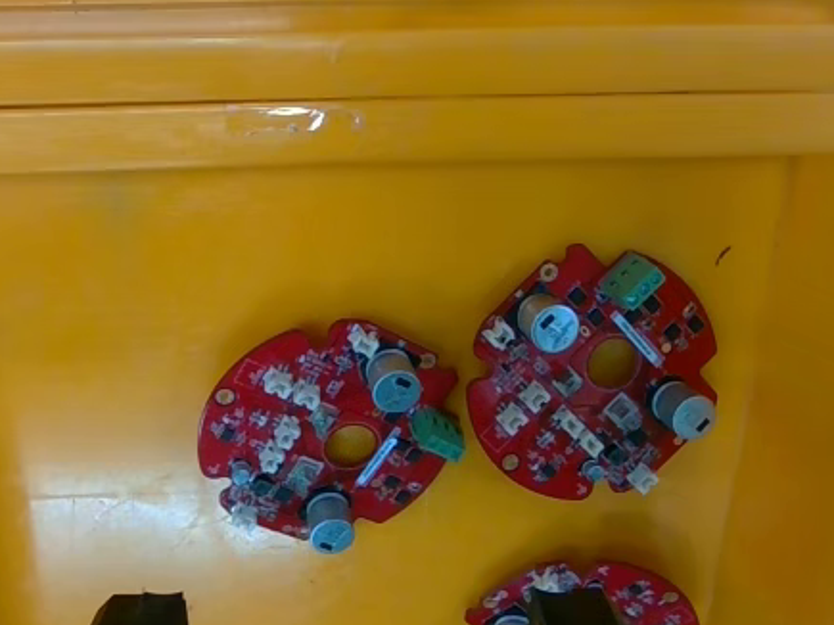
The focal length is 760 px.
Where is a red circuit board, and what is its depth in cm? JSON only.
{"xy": [670, 330], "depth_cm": 25.9}
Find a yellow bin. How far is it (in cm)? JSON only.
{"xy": [165, 54], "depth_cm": 16.8}
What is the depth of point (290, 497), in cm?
27.3
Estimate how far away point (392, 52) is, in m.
0.170
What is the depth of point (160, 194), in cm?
24.4
